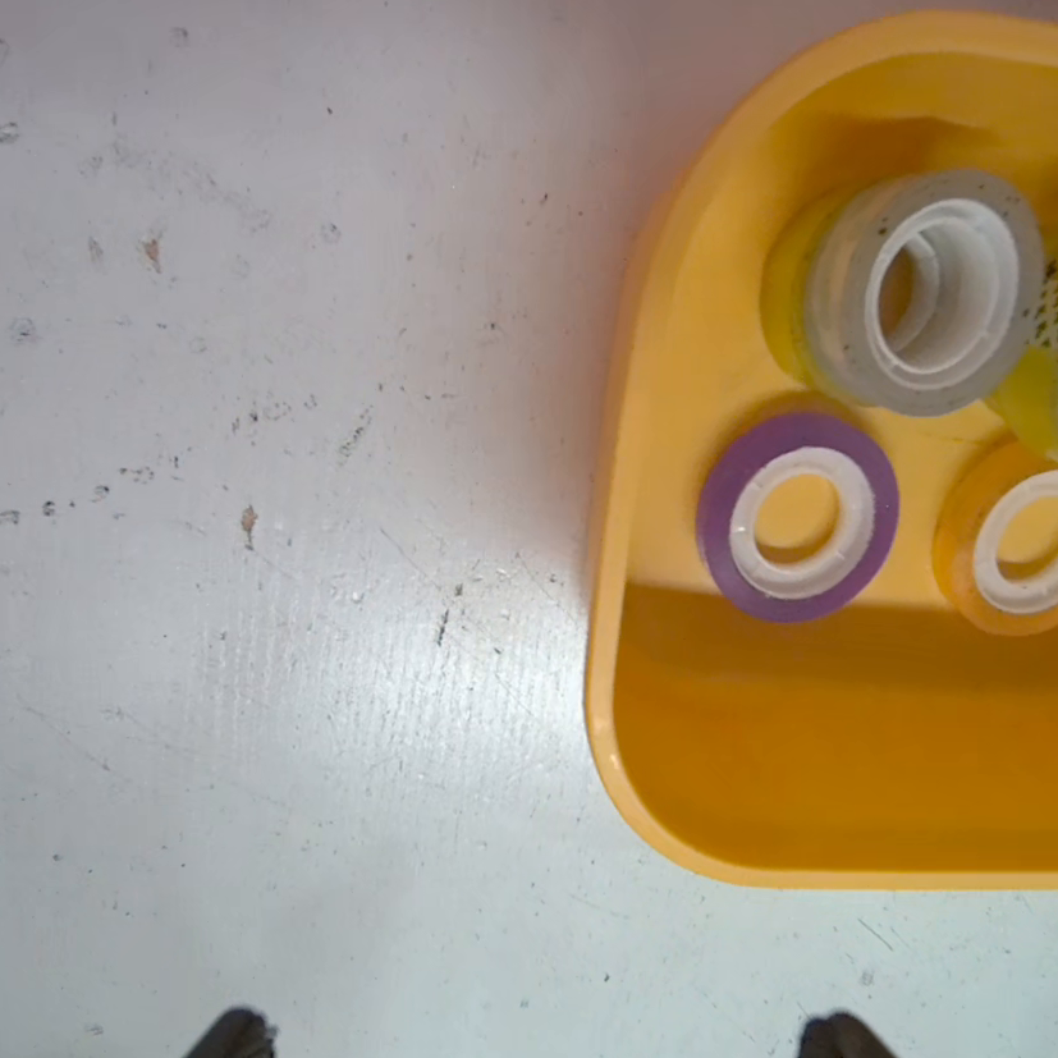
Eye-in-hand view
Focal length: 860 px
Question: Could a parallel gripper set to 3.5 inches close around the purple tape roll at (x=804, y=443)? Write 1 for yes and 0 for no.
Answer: 1

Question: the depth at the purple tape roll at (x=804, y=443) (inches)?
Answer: That's 8.4 inches.

